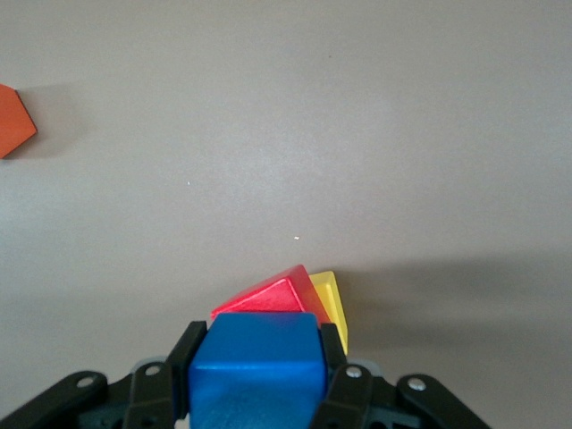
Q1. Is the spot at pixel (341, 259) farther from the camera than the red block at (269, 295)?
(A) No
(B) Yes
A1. (B) Yes

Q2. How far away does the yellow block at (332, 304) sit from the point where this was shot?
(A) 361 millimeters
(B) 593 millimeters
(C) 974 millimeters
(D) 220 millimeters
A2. (D) 220 millimeters

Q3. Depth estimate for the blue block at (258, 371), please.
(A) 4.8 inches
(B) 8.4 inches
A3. (A) 4.8 inches

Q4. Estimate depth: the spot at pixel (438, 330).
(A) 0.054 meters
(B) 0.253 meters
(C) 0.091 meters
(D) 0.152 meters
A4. (B) 0.253 meters

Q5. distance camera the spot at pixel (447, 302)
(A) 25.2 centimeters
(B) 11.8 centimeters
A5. (A) 25.2 centimeters

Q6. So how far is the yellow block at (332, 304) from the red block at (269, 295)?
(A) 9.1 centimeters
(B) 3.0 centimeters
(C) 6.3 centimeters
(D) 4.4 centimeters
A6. (C) 6.3 centimeters

